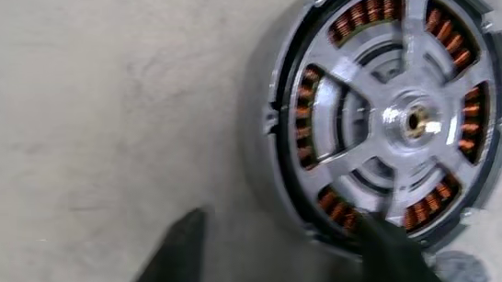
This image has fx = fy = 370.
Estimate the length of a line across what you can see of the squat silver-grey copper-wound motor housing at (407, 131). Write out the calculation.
Real span ~ 9.0 cm
Endpoints: (279, 21), (485, 199)
Apparent span = sqrt((485 - 279)**2 + (199 - 21)**2) = 272 px
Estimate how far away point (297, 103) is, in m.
0.100
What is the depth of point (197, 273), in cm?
8.2
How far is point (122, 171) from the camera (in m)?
0.102
